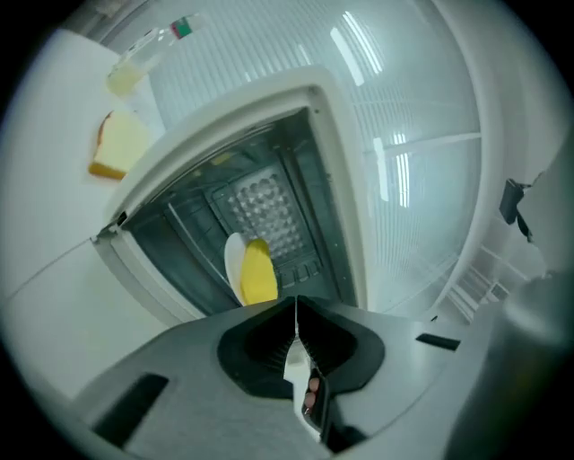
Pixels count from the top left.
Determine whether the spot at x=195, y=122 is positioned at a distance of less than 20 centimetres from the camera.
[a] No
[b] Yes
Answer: [b]
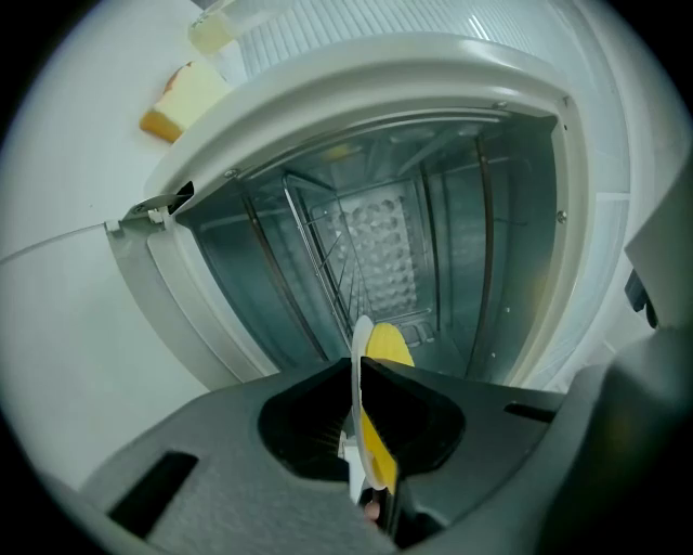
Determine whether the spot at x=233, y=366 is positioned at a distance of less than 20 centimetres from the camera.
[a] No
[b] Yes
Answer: [b]
